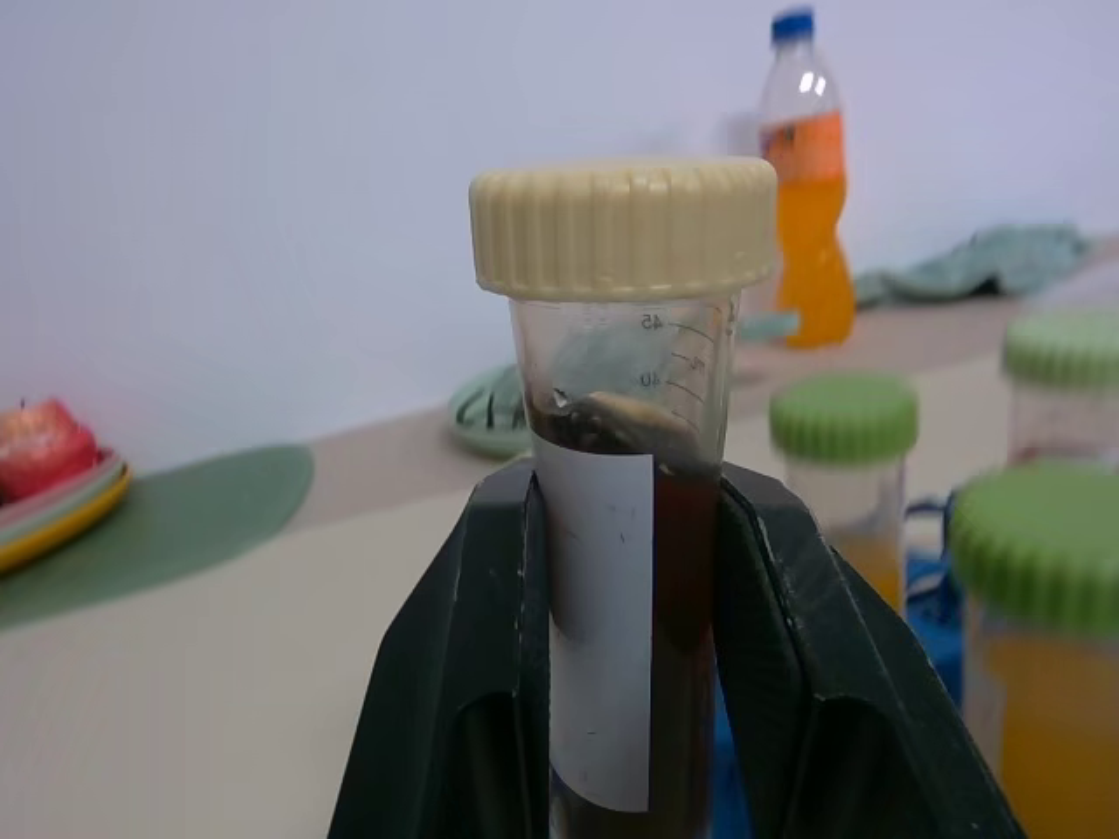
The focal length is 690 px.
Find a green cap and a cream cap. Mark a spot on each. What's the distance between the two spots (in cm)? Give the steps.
Green cap: pixel (836, 418), depth ~ 15.5 cm
Cream cap: pixel (616, 231), depth ~ 6.3 cm
Gap across the image ~ 5.9 cm
Depth gap = 15.5 - 6.3 = 9.2 cm
Straight-line distance = sqrt(gap across the image**2 + depth gap**2) = sqrt(5.9**2 + 9.2**2) = 10.9 cm
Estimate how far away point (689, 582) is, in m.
0.081
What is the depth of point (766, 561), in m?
0.071
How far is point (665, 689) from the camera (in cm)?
8.6
